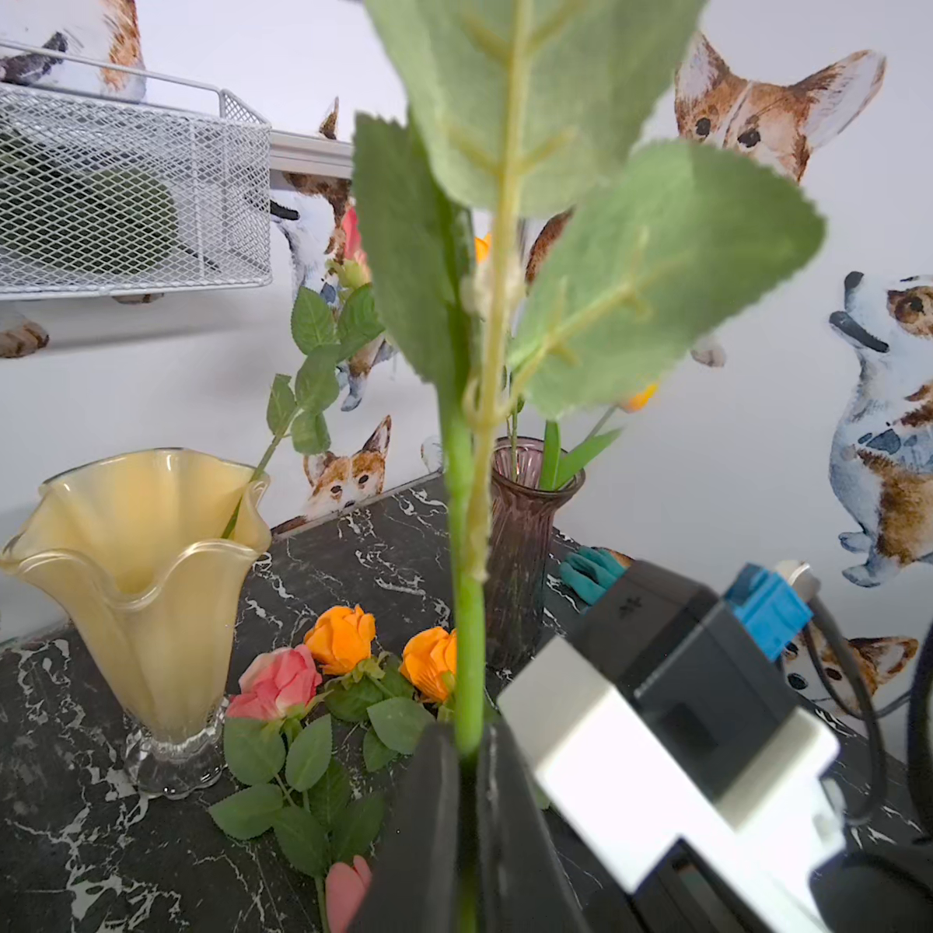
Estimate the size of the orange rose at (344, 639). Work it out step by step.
Physical size ≈ 5.3 cm
Opposite edges: (325, 613), (360, 660)
Size in the image = √((360 - 325)² + (660 - 613)²) = 59 px
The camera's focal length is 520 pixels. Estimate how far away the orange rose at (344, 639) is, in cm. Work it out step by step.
Depth = focal length × physical size / size in the image = 520 × 5.3 / 59 = 46.7 cm
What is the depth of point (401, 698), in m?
0.47
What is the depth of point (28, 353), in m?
0.42
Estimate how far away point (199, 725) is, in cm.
40.4
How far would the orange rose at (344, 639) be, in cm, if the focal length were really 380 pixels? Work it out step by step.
Depth = focal length × physical size / size in the image = 380 × 5.3 / 59 = 34.1 cm
